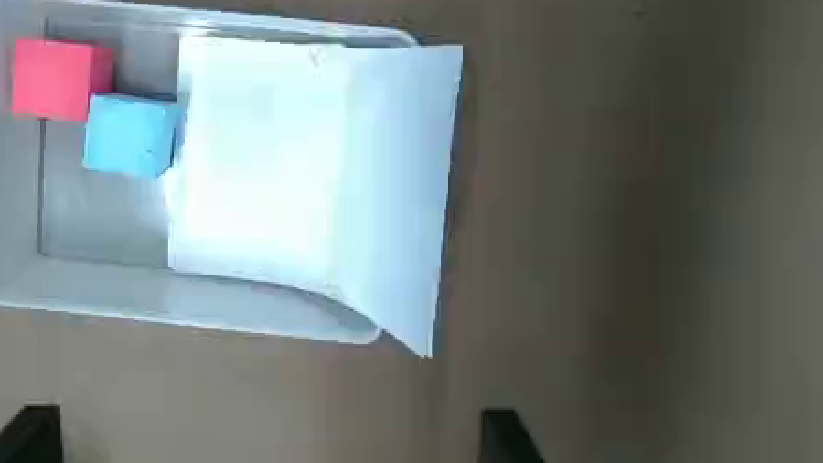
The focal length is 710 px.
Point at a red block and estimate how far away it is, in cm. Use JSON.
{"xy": [55, 74], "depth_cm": 56.2}
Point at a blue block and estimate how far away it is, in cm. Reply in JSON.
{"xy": [128, 129], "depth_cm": 57.0}
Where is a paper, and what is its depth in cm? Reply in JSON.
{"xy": [315, 150], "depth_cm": 63.0}
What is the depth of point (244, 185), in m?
0.64
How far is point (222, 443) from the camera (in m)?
0.68
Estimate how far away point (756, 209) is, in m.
0.64
